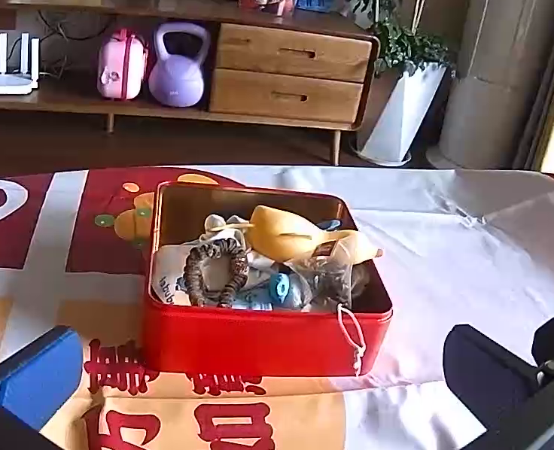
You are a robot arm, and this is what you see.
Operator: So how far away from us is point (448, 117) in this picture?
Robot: ~203.7 centimetres
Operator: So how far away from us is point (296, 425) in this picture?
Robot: ~37.4 centimetres
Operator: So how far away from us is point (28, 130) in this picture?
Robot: ~178.3 centimetres
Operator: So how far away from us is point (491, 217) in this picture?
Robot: ~69.2 centimetres
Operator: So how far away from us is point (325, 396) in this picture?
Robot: ~39.5 centimetres
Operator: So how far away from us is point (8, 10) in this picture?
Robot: ~158.7 centimetres
